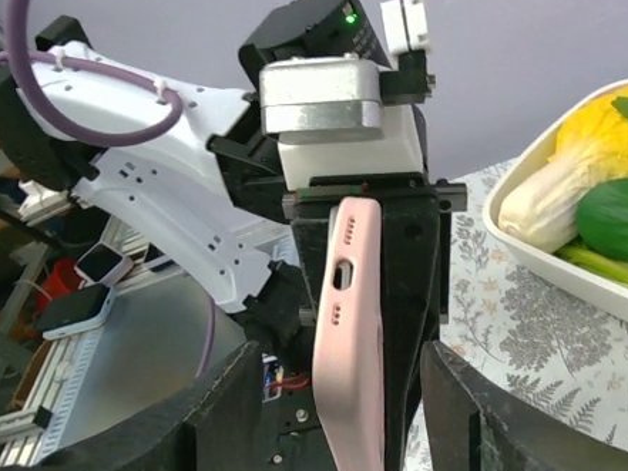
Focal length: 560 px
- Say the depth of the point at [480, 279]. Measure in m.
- About 0.641 metres
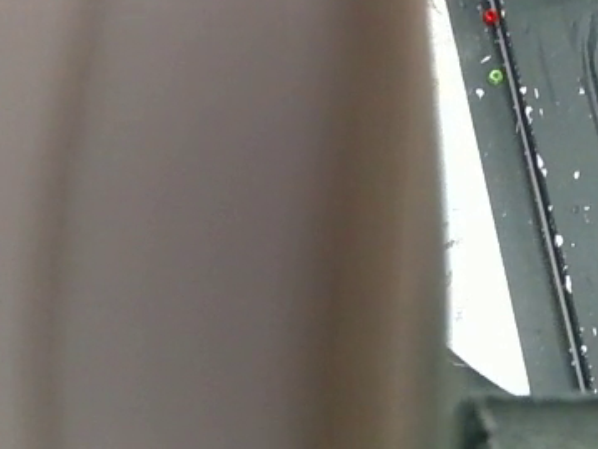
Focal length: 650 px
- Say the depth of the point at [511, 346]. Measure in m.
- About 0.373 metres
